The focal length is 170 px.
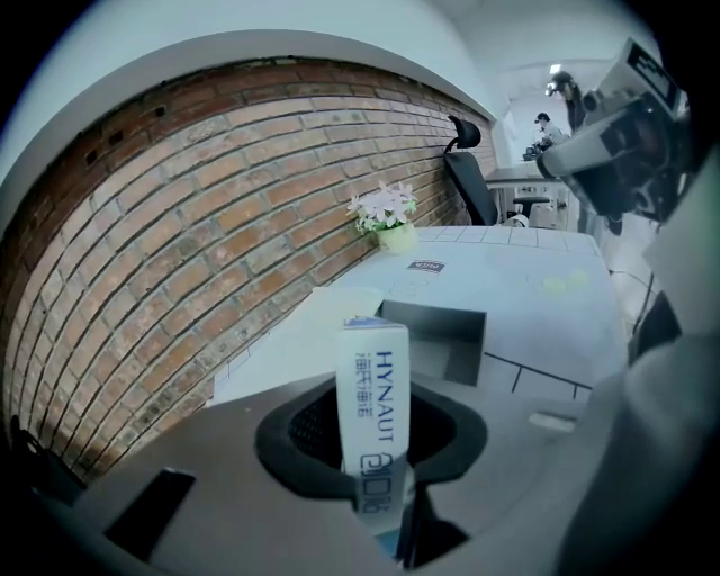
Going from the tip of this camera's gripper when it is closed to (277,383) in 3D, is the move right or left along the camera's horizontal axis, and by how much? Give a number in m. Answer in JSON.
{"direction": "left", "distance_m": 0.101}

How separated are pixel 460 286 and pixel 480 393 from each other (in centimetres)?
25.8

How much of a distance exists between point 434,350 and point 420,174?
2.529 feet

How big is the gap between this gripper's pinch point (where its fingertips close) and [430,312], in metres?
0.119

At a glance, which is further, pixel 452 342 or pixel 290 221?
pixel 290 221

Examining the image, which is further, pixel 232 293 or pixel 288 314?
pixel 288 314

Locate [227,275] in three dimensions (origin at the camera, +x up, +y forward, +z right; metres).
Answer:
(0.028, 0.327, -0.306)

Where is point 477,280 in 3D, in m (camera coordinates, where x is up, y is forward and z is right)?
(0.012, 0.278, 0.211)

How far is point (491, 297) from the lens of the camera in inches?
9.24

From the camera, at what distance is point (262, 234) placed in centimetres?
35.9

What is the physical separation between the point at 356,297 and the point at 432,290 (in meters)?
0.158

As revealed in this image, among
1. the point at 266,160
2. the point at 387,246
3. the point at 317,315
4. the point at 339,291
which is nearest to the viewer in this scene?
the point at 317,315

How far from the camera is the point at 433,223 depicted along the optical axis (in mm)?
785

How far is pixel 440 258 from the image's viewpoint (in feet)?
1.274

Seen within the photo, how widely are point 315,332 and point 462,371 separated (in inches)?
7.27

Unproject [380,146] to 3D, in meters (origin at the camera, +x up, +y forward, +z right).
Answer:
(0.511, 0.511, 0.066)

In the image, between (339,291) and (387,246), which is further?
(387,246)

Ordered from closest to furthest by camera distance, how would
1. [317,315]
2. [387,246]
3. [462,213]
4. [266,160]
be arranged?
1. [317,315]
2. [266,160]
3. [387,246]
4. [462,213]

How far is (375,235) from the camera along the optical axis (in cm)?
57.1

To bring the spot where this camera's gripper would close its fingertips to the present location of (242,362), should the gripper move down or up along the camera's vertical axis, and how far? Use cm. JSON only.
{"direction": "down", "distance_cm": 13.0}

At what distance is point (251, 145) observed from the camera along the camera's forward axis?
0.289m

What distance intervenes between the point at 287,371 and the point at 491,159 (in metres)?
2.483

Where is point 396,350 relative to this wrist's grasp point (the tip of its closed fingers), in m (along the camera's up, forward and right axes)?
(0.024, -0.034, 0.008)

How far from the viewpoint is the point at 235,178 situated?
0.291m

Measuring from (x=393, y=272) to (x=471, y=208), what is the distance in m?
0.653

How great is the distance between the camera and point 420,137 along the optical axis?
62.8 centimetres

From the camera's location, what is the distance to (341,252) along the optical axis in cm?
50.3
